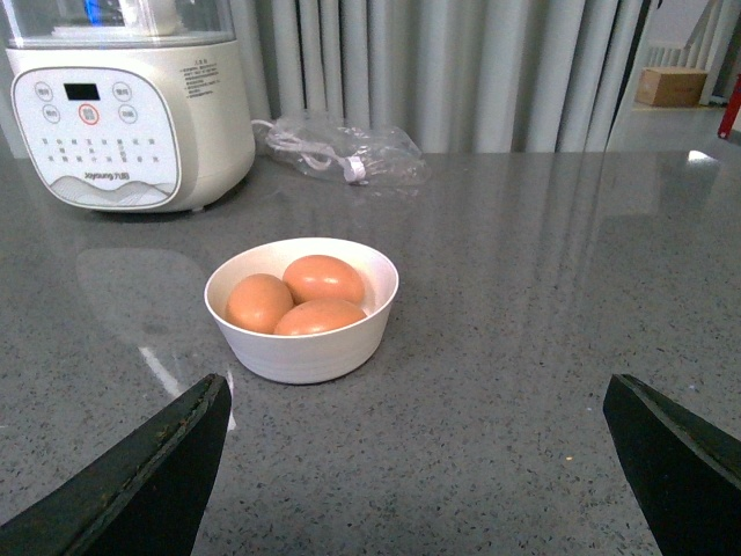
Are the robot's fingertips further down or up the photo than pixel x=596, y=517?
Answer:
up
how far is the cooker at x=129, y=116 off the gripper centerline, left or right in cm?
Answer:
left by 22.7
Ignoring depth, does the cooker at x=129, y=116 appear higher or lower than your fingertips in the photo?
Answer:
higher
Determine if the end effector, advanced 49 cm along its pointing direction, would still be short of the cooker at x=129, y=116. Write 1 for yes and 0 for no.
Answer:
0
